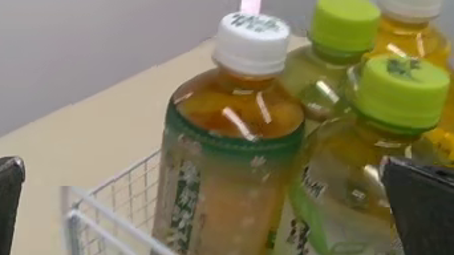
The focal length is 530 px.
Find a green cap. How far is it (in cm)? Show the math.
Position in the image: (347, 19)
Edge pixels: (313, 14), (376, 30)
Size in pixels = sqrt((376 - 313)^2 + (30 - 14)^2) = 65 px
Real size ≈ 3.0 cm
Depth = focal length * real size / size in pixels = 530 * 3.0 / 65 = 24.5 cm
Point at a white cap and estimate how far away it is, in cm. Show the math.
Position in the image: (252, 41)
Edge pixels: (215, 40), (287, 48)
Size in pixels = sqrt((287 - 215)^2 + (48 - 40)^2) = 72 px
Real size ≈ 3.1 cm
Depth = focal length * real size / size in pixels = 530 * 3.1 / 72 = 22.8 cm
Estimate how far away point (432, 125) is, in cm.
18.6
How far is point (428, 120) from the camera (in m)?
0.184
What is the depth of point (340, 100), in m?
0.249
